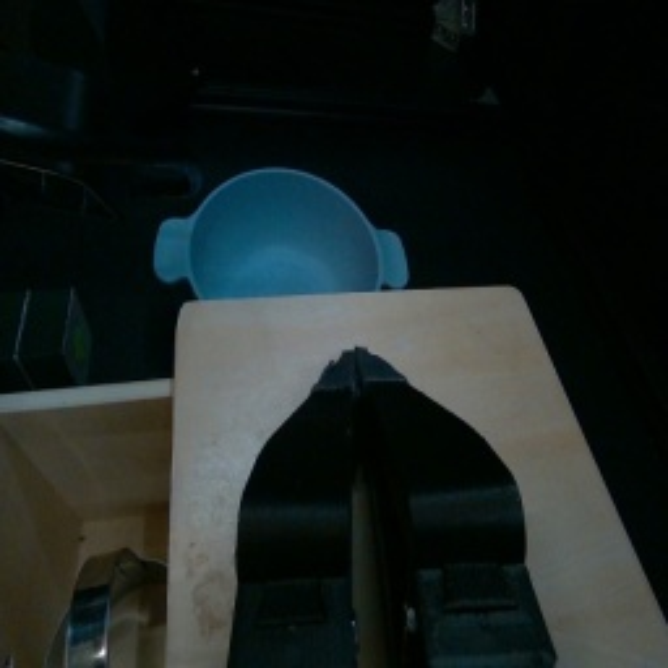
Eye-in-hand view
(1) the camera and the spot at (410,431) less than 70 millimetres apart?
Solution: no
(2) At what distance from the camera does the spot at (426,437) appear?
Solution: 89 millimetres
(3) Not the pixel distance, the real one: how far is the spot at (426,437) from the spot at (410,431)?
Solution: 4 millimetres
